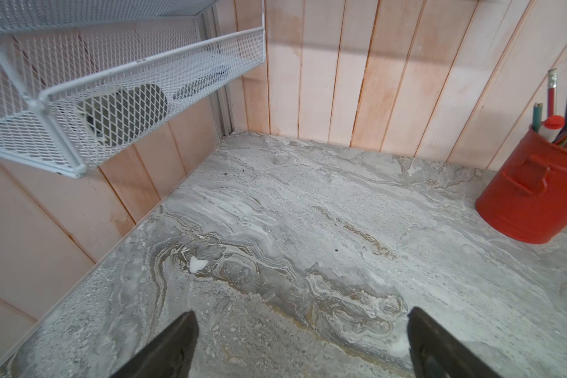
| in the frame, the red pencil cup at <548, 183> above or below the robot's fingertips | above |
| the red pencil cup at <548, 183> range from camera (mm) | 235 |
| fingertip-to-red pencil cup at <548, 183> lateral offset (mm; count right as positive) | +271 |
